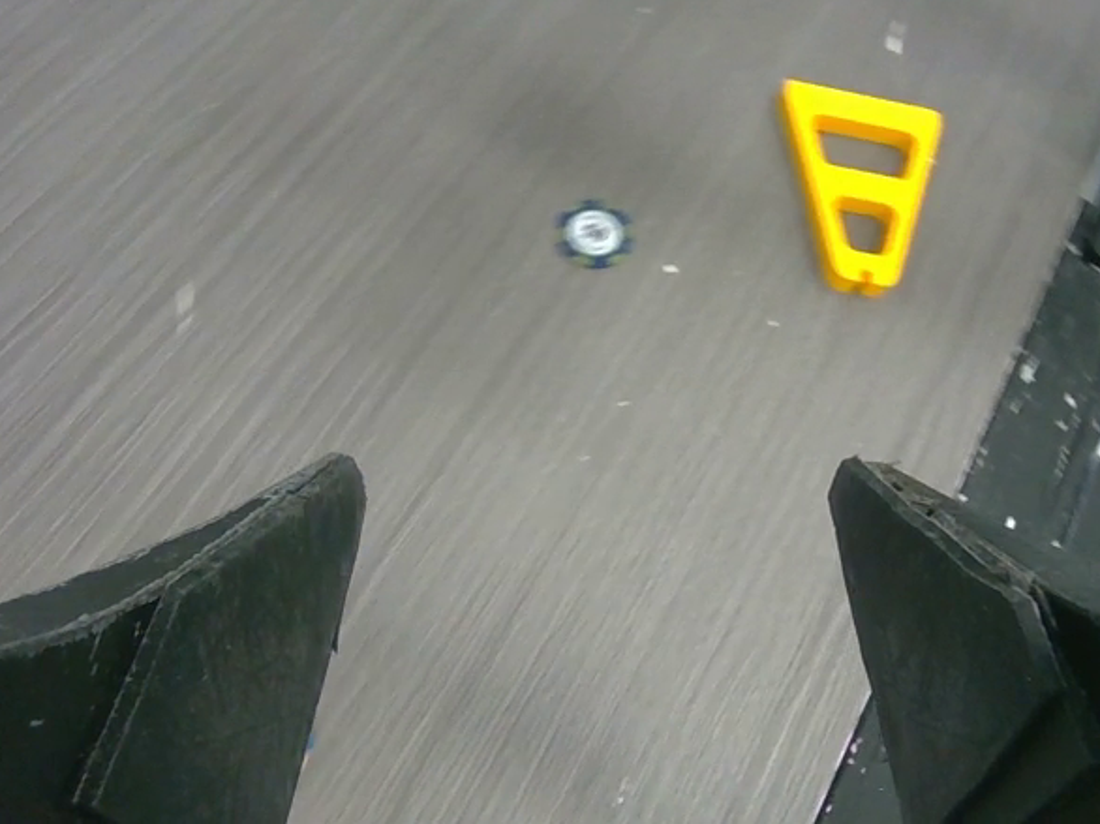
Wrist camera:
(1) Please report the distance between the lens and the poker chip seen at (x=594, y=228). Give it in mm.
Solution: 435 mm.
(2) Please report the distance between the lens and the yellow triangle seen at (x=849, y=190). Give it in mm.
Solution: 456 mm.
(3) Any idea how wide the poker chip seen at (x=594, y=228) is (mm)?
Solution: 36 mm.
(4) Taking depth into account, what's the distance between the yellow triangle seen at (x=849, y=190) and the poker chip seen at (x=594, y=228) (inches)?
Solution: 5.8 in.
